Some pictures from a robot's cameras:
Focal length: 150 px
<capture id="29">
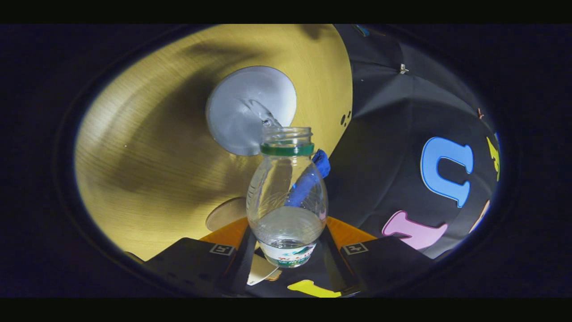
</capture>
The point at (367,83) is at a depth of four hundred ninety millimetres.
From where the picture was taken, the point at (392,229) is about three hundred seventeen millimetres away.
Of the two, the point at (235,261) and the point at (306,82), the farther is the point at (306,82).
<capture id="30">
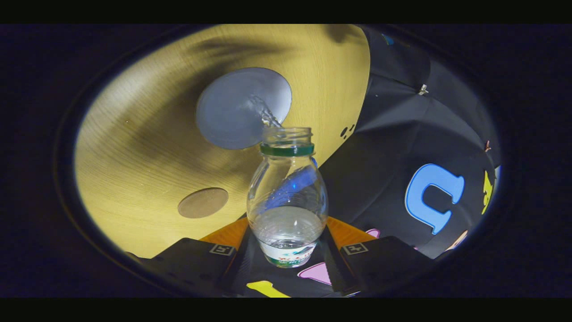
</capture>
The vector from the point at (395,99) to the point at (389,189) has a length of four hundred seventy-three millimetres.
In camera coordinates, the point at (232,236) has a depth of ninety-three millimetres.
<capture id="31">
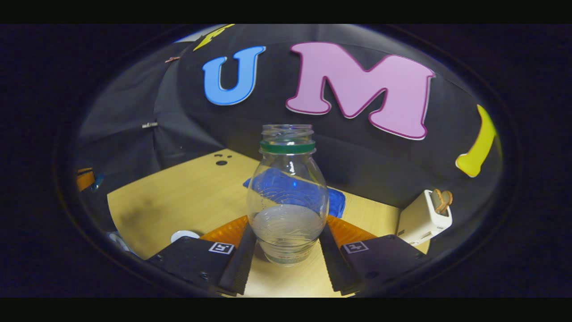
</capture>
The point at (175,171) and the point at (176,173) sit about eighteen millimetres from each other.
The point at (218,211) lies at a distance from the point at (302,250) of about three hundred eighteen millimetres.
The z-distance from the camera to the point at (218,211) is three hundred forty-four millimetres.
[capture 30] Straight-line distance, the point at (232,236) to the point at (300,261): seventy-eight millimetres.
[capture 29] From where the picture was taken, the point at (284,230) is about ninety-three millimetres away.
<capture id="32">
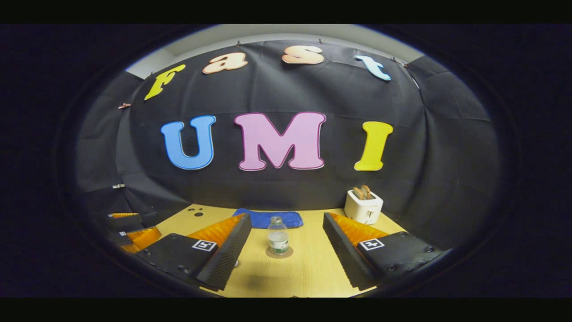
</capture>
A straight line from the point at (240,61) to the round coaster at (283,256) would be nine hundred forty-one millimetres long.
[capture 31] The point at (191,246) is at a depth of sixty-one millimetres.
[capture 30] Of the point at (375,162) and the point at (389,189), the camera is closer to the point at (389,189).
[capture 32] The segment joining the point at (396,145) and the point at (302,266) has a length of seven hundred sixty-five millimetres.
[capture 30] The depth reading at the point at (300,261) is one hundred fourteen millimetres.
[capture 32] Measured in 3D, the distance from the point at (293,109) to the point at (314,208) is five hundred forty-three millimetres.
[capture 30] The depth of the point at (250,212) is one hundred one millimetres.
